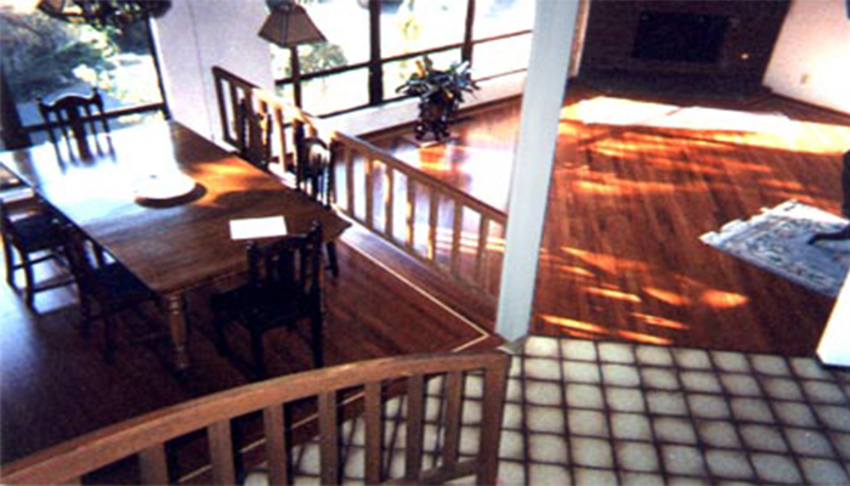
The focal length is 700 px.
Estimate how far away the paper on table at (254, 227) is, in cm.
376.4
